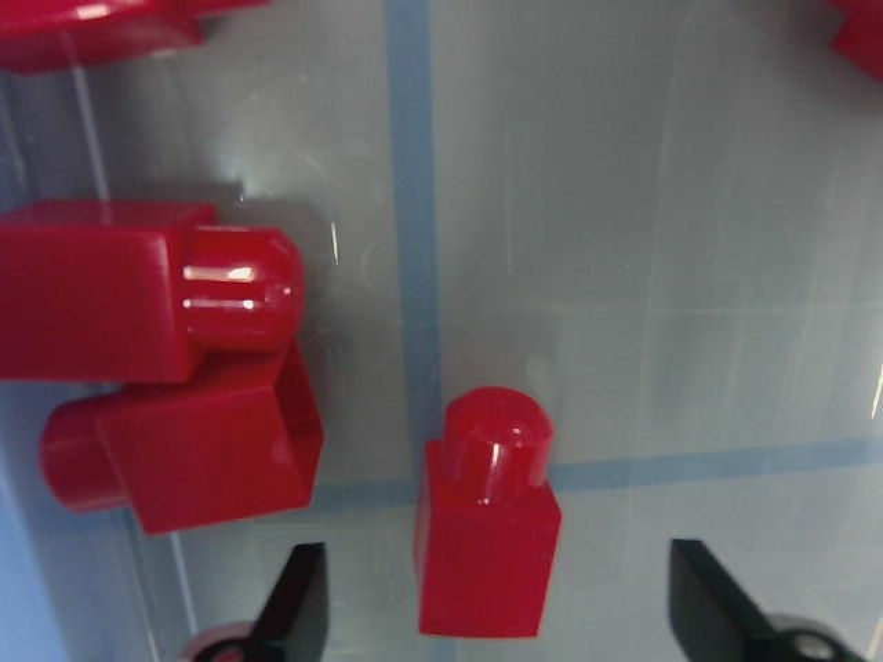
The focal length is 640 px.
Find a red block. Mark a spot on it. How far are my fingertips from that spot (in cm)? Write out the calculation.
Where the fingertips would meet: at (494, 563), depth ~ 16.0 cm
Red block: at (489, 513), depth ~ 14.6 cm
Ahead = object depth - fingertip depth = 14.6 - 16.0 = -1.4 cm
Right of the fingertips ~ -0.2 cm
Down from the fingertips ~ -1.6 cm
Distance = sqrt(ahead**2 + right**2 + down**2) = sqrt((-1.4)**2 + (-0.2)**2 + (-1.6)**2) = 2.1 cm
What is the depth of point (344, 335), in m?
0.17
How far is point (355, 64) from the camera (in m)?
0.14
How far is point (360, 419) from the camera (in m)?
0.18
